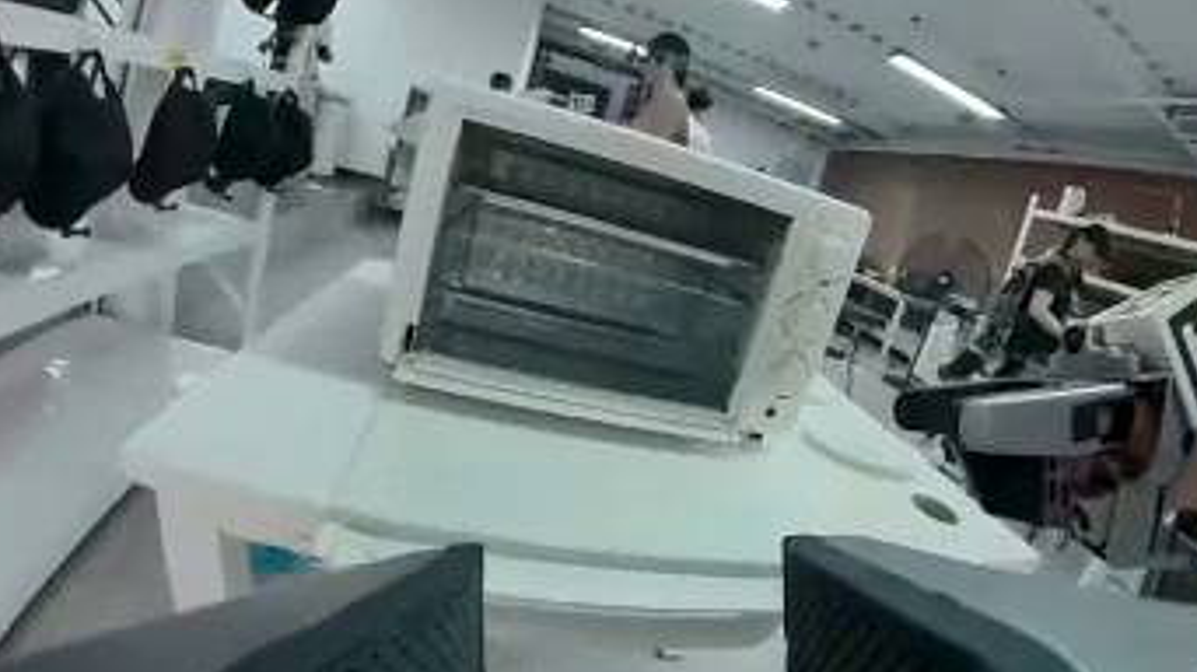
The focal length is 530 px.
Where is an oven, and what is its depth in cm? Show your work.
Pixel: (607, 264)
Edge pixels: (401, 227), (831, 324)
Size in pixels = √((831 - 401)² + (324 - 227)²) = 441 px
Real size ≈ 41.4 cm
Depth = focal length × real size / size in pixels = 530 × 41.4 / 441 = 49.8 cm
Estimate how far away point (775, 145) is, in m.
5.12
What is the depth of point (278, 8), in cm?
106.5
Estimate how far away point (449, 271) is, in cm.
48.2
